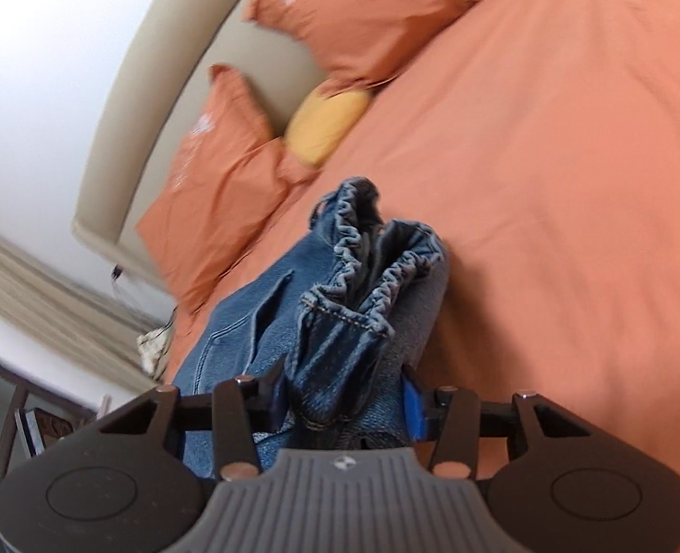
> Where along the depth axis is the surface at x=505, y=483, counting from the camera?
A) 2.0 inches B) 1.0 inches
A
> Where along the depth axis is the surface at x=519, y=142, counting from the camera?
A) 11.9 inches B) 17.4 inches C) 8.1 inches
A
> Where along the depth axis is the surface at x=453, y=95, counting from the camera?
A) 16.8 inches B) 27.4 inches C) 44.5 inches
A
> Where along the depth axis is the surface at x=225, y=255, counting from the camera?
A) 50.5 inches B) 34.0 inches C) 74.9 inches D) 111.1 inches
B
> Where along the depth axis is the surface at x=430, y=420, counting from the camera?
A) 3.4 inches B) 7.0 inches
A
